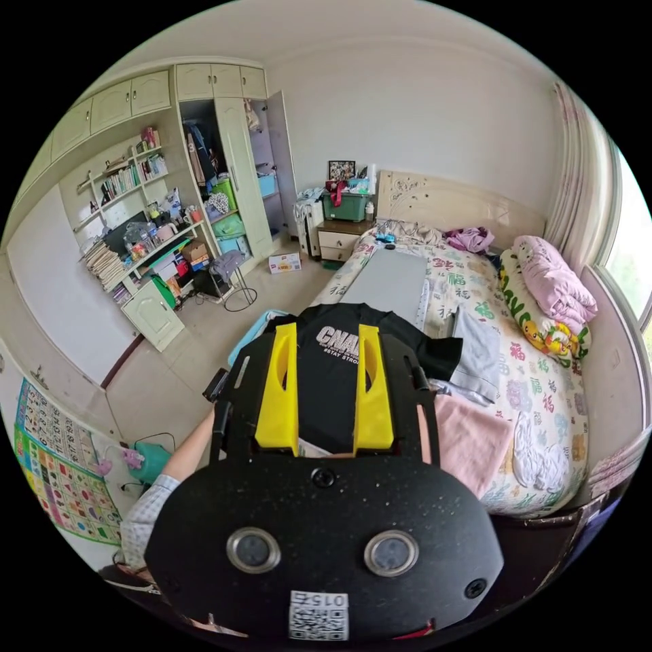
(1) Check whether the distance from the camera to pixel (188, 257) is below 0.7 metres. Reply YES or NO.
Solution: NO
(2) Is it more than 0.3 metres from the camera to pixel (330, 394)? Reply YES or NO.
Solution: YES
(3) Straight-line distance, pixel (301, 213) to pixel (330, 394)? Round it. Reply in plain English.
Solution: About 2.0 metres, straight-line.
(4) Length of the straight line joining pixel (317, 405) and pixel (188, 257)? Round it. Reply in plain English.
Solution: About 2.1 metres apart.
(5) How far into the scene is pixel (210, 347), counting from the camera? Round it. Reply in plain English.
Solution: Estimated at 1.6 metres.
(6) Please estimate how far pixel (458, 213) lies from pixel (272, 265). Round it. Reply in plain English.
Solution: Close to 2.2 metres.
